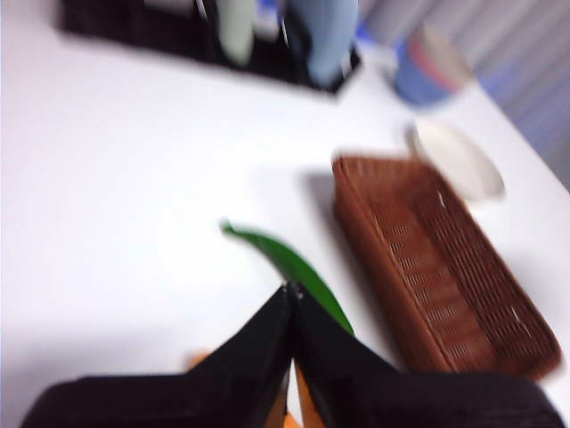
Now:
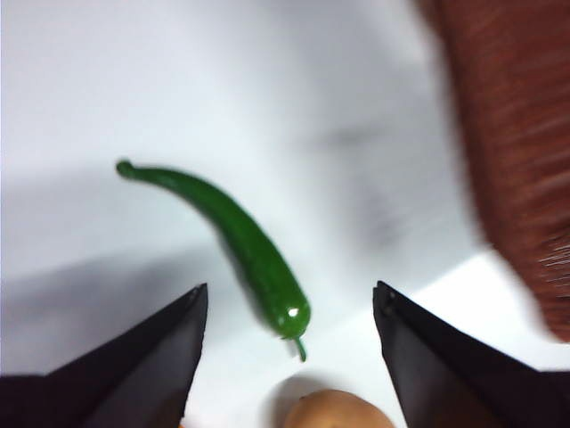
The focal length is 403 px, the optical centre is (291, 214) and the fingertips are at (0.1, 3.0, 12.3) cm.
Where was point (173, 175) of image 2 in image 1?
[264, 240]
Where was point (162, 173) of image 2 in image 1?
[255, 237]
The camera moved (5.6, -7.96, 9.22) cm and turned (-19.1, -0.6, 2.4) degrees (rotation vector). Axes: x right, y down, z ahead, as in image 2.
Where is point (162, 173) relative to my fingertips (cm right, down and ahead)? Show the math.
In image 1: (255, 237)
Lens distortion: small
Corrected for the turn = (255, 237) rotated by (19.1, 0.6, -2.4) degrees = (256, 101)
Shift in x = 256 - 162 = 94 px
Pixels from centre = 256 - 291 = -35 px
Depth = (focal length × move right - pixels from centre × move ahead) / shift = (403 × 5.6 - (-35) × 9.22) / 94 = (2256.8 - (-322.7)) / 94 = 2579.5 / 94 = 27.4 cm
Right of the camera = (x - centre x) × depth / focal length = (162 - 291) × 27.4 / 403 = -8.8 cm
Down from the camera = (y - centre y) × depth / focal length = (173 - 214) × 27.4 / 403 = -2.8 cm
Offset = (right, down, depth) - fingertips = (-8.8, -2.8, 27.4) - (0.1, 3.0, 12.3) = (-8.9, -5.8, 15.1) cm
Is that point where the fingertips would close? no
